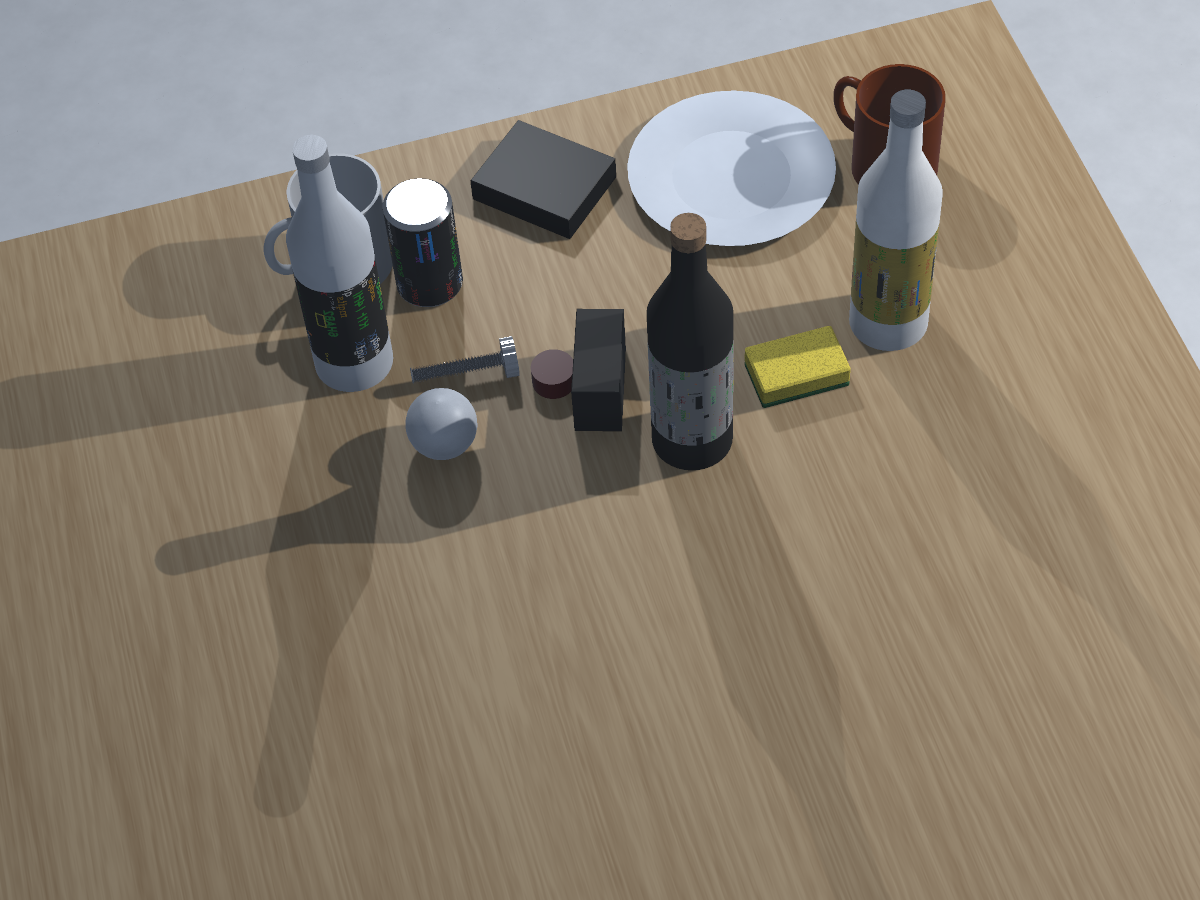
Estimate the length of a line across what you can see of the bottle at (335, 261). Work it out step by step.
True size: about 7.4 cm
Edges: (293, 271), (373, 254)
Size in the image = sqrt((373 - 293)^2 + (271 - 254)^2) = 82 px
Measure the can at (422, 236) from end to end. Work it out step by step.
True size: about 13.0 cm
Edges: (413, 179), (434, 305)
Size in the image = sqrt((434 - 413)^2 + (305 - 179)^2) = 128 px
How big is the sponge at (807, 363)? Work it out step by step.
True size: about 9.1 cm
Edges: (751, 378), (843, 354)
Size in the image = sqrt((843 - 751)^2 + (378 - 354)^2) = 95 px
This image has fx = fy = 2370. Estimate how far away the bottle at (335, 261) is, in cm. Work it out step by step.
Depth = focal length * true size / size in the image = 2370 * 7.4 / 82 = 213.9 cm
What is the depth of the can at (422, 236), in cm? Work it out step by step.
Depth = focal length * true size / size in the image = 2370 * 13.0 / 128 = 240.7 cm
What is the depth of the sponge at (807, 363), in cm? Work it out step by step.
Depth = focal length * true size / size in the image = 2370 * 9.1 / 95 = 227.0 cm
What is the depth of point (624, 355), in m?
2.254
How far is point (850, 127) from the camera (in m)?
2.398
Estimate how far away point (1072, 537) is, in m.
2.133
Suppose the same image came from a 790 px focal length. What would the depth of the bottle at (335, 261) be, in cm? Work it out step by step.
Depth = focal length * true size / size in the image = 790 * 7.4 / 82 = 71.3 cm
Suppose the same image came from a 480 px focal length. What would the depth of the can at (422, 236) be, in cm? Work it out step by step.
Depth = focal length * true size / size in the image = 480 * 13.0 / 128 = 48.8 cm
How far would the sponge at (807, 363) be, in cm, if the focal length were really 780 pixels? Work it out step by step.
Depth = focal length * true size / size in the image = 780 * 9.1 / 95 = 74.7 cm
